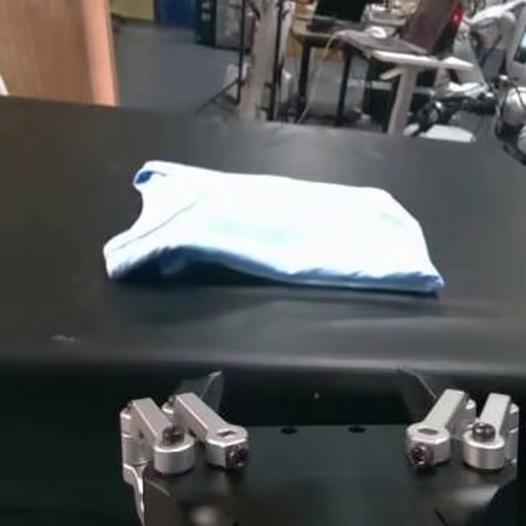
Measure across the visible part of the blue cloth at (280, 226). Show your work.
Physical size ~ 27.1 cm
Endpoints: (137, 220), (422, 233)
Size in the image = sqrt((422 - 137)**2 + (233 - 220)**2) = 285 px
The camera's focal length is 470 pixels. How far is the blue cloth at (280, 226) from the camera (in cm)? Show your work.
Depth = focal length * physical size / size in the image = 470 * 27.1 / 285 = 44.7 cm
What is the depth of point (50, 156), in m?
0.580
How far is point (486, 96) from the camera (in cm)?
152.6
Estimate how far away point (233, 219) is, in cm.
41.6
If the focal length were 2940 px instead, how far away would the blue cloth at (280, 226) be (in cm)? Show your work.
Depth = focal length * physical size / size in the image = 2940 * 27.1 / 285 = 279.6 cm
